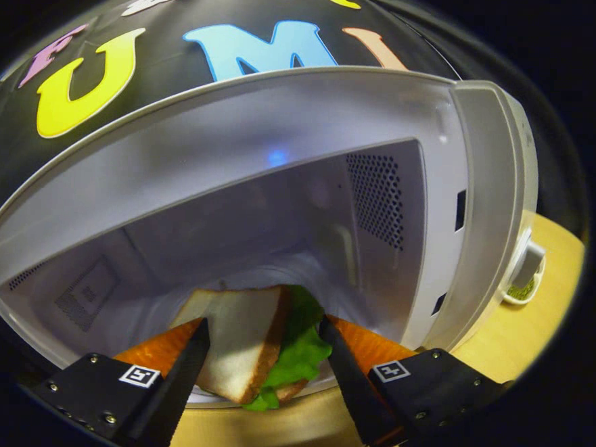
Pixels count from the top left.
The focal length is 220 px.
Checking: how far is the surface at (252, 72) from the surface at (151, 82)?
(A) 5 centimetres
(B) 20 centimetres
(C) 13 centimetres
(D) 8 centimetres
B

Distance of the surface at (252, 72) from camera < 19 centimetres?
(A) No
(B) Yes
A

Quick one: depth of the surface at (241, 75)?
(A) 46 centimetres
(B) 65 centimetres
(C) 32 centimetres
C

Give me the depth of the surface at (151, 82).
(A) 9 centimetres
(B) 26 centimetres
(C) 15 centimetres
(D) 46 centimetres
B

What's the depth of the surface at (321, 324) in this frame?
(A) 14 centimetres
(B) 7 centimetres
A

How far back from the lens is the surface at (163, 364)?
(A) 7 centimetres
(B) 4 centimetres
A

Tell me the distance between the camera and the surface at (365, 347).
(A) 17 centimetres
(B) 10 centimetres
B

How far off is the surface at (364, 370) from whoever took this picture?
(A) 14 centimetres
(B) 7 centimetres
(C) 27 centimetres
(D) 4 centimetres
B

